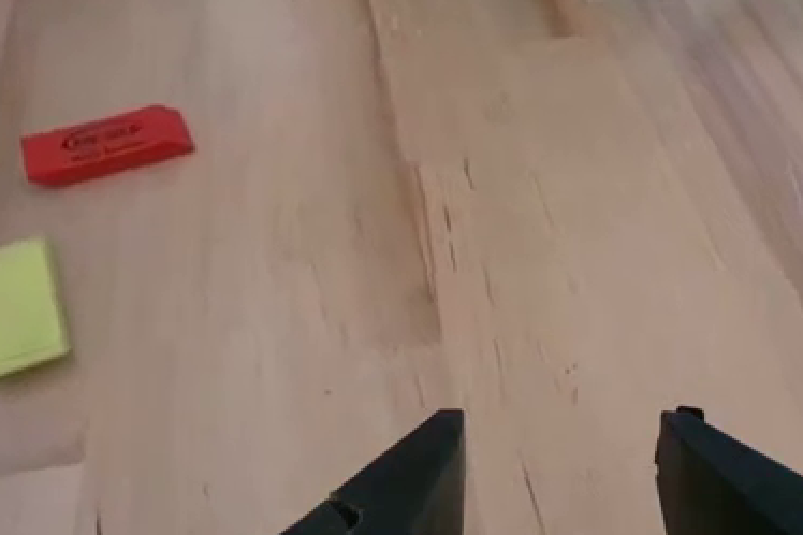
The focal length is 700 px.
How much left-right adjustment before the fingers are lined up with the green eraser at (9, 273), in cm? 14.8cm left or so.
